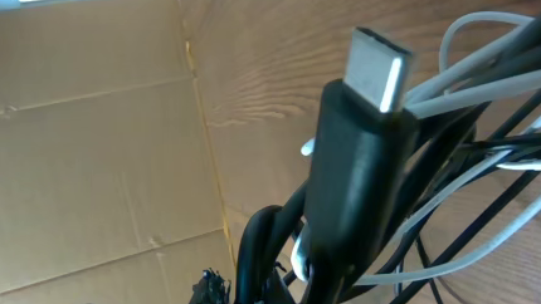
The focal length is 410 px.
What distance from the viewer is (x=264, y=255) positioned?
0.08 m

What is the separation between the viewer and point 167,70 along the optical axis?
0.95 meters

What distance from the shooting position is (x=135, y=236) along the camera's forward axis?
0.93 m

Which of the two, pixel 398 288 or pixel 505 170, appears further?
pixel 398 288

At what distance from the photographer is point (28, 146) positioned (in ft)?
2.75

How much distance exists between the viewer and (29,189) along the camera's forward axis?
0.84 metres

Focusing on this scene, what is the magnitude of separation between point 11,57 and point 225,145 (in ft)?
1.63

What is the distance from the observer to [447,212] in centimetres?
34.0

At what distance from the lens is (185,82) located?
3.168ft

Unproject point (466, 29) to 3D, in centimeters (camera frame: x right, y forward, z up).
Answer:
(12.9, 28.6, 8.2)

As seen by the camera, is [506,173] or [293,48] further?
[293,48]

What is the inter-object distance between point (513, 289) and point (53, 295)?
35.35 inches

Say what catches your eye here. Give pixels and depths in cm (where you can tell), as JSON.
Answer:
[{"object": "cardboard box", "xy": [68, 146], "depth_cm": 86.8}, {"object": "big black plug", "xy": [361, 131]}]

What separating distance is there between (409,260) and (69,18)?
840mm

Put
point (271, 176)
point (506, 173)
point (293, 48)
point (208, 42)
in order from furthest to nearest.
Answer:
point (208, 42) → point (271, 176) → point (293, 48) → point (506, 173)

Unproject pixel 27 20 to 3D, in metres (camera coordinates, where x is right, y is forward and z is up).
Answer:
(-0.525, 0.829, 0.285)

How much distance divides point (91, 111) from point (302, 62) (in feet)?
1.94

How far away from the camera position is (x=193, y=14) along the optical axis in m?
0.87
